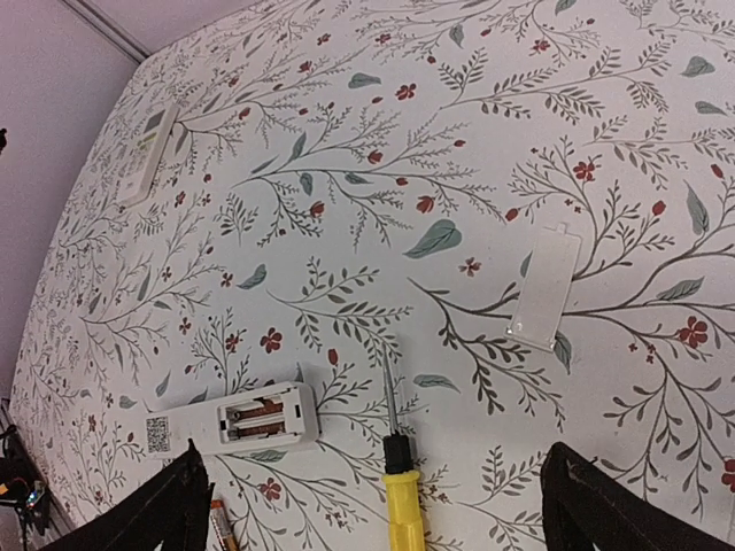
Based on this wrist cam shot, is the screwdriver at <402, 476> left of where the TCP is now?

No.

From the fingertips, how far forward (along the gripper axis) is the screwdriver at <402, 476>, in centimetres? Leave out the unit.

5.0

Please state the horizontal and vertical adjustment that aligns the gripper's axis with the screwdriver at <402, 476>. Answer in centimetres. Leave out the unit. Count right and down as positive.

(1.5, 7.3)

